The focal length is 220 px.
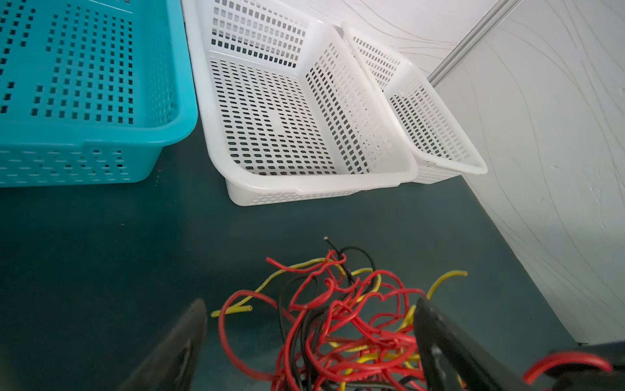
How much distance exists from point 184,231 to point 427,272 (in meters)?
0.358

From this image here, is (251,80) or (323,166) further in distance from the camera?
(251,80)

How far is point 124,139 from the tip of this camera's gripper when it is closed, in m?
0.141

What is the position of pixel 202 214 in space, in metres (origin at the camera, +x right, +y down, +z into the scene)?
(-0.115, 0.026, 0.236)

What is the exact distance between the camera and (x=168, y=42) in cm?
20.2

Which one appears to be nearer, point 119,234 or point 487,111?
point 119,234

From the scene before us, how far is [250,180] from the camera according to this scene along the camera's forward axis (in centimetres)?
16.0

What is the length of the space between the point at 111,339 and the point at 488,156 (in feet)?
2.716

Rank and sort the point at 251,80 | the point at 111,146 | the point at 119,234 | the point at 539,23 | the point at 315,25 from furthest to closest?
the point at 539,23 → the point at 315,25 → the point at 251,80 → the point at 119,234 → the point at 111,146

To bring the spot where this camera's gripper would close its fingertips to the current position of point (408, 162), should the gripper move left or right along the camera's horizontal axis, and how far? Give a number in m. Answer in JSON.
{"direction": "right", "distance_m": 0.134}

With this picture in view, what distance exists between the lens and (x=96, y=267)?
0.177 metres

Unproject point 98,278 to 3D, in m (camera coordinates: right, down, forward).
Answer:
(-0.167, 0.068, 0.174)

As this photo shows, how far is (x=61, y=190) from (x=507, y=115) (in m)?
0.872

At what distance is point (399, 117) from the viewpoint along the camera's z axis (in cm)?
58.7

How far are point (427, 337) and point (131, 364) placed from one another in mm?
99

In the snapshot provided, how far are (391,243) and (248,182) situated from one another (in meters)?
0.274

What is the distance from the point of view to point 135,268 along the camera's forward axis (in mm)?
188

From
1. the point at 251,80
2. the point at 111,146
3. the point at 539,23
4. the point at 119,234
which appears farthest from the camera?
the point at 539,23

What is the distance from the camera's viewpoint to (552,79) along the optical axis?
52.0cm

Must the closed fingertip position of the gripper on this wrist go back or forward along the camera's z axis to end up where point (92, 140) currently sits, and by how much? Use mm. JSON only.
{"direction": "forward", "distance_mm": 30}

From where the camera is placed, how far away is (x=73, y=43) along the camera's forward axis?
0.866ft

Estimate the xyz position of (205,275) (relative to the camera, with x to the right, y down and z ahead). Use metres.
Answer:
(-0.099, 0.078, 0.209)

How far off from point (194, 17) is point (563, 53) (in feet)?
2.533

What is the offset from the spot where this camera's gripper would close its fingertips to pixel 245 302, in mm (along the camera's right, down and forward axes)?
(-61, 54, 119)

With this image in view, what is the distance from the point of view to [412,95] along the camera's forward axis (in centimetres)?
57.1

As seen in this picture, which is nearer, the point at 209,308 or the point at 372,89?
the point at 209,308

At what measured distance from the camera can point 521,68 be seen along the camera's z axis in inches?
22.22
